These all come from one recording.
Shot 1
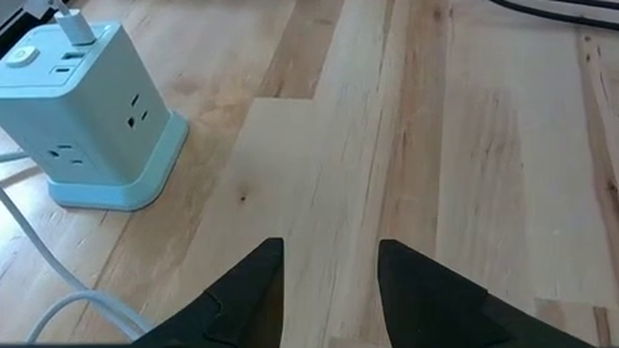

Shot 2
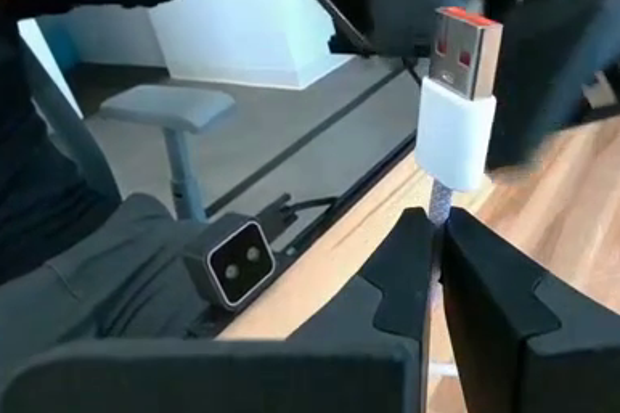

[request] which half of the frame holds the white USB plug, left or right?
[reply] Right.
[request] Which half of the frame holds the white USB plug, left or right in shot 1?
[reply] Left.
